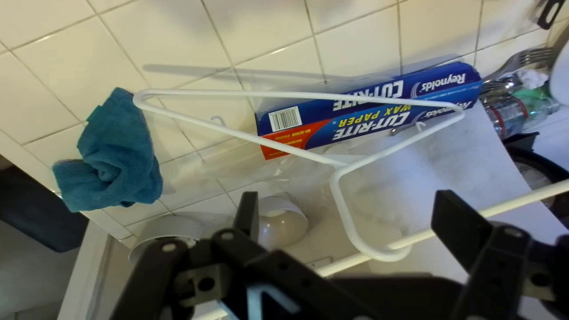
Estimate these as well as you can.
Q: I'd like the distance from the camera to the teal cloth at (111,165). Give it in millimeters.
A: ~461 millimeters.
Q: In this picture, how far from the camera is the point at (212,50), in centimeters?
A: ~40.9 centimeters.
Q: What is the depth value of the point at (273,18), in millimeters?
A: ~393 millimeters.
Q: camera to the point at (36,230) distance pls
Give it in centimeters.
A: ~139.8 centimeters.
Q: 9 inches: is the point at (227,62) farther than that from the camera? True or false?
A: True.
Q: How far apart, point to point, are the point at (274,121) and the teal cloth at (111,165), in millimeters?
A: ~239 millimeters.
